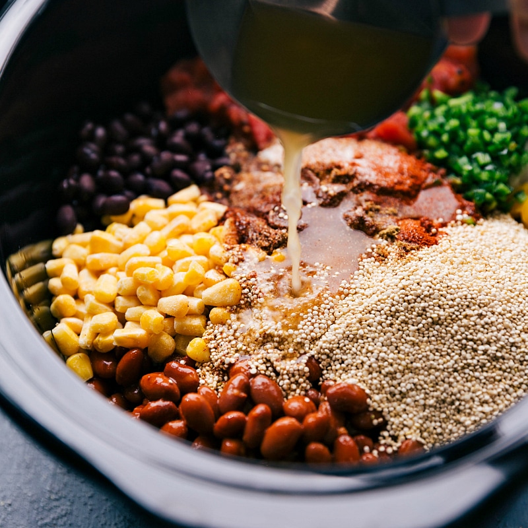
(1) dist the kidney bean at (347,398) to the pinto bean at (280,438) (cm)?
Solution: It's about 2.5 cm.
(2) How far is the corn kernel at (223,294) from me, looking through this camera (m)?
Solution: It's about 0.265 m away.
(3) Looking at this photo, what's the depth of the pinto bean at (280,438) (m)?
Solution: It's 0.229 m away.
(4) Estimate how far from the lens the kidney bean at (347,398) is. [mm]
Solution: The kidney bean at (347,398) sits about 240 mm away.
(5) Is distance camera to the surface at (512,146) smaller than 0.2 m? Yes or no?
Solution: No
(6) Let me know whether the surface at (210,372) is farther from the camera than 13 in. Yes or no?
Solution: No
